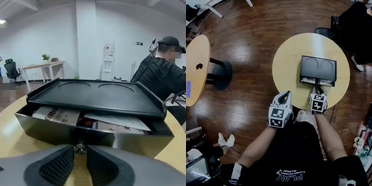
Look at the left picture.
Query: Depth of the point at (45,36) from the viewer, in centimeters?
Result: 220.2
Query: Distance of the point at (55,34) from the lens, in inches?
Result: 87.0
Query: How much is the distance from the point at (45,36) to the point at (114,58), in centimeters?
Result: 233.8
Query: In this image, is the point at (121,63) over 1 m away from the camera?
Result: Yes
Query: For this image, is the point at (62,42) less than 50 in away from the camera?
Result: No
